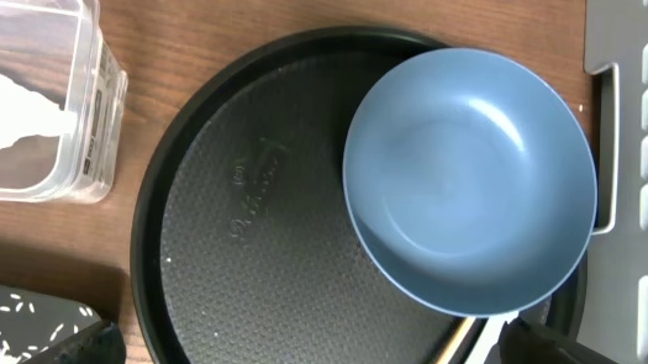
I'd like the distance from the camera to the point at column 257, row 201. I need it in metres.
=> 0.317 metres.
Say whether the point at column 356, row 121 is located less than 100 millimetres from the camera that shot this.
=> Nope.
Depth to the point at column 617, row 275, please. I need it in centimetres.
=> 31.5 centimetres.
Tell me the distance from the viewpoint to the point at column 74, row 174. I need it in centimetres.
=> 22.6 centimetres.
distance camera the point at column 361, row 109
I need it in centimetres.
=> 29.1 centimetres.
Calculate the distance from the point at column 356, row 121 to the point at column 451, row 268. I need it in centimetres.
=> 14.5 centimetres.
